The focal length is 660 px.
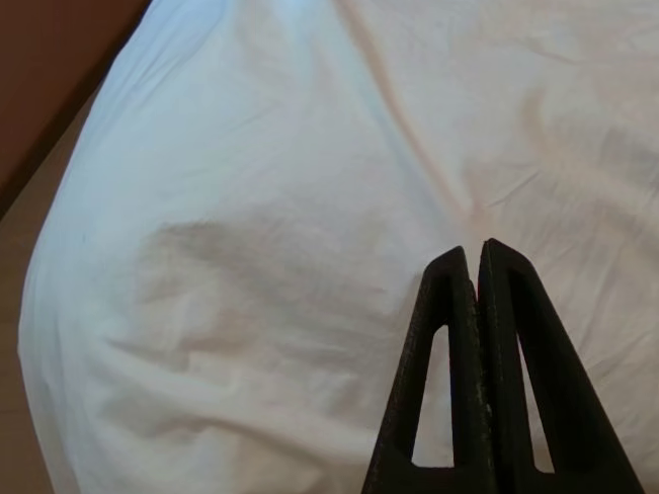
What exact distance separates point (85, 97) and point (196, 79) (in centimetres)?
148.1

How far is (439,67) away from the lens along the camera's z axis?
39.1 centimetres

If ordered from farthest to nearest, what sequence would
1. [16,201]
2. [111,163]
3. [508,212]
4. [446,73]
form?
[16,201]
[111,163]
[446,73]
[508,212]

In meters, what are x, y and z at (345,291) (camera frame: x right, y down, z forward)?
(0.011, 0.024, 0.353)

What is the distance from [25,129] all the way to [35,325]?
1221 mm

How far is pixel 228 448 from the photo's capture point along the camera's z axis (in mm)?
361

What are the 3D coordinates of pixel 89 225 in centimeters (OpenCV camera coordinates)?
(-14.0, -1.2, 42.2)

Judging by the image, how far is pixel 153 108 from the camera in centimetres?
44.6

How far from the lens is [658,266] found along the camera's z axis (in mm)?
330

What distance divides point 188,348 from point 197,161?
107 millimetres

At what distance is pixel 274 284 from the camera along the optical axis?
370 millimetres

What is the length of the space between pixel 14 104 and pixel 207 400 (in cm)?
136.0

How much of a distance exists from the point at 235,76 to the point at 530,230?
0.207m

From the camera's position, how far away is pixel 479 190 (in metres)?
0.339

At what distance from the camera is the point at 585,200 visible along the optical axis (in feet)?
1.101

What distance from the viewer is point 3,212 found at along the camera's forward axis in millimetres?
1435

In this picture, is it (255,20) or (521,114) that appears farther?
(255,20)

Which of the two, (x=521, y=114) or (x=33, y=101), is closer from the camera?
(x=521, y=114)

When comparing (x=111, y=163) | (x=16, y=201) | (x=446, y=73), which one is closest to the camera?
(x=446, y=73)

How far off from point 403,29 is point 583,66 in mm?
117

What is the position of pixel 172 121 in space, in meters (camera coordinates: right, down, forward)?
(-0.092, -0.075, 0.426)

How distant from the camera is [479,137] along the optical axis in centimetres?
35.2

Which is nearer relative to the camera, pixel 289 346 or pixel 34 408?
pixel 289 346
